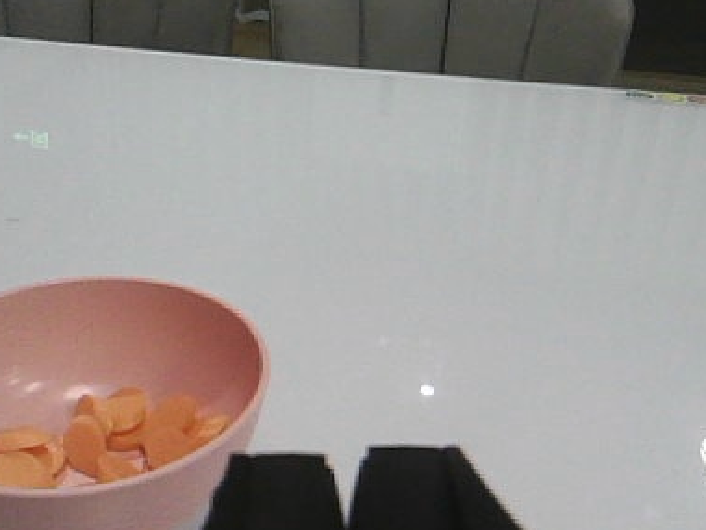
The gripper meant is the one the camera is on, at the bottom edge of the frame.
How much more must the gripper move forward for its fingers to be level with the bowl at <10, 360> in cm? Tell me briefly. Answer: Something like 23.8 centimetres.
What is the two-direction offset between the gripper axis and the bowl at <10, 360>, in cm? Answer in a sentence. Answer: You'd move 13.3 centimetres to the left and 9.5 centimetres down.
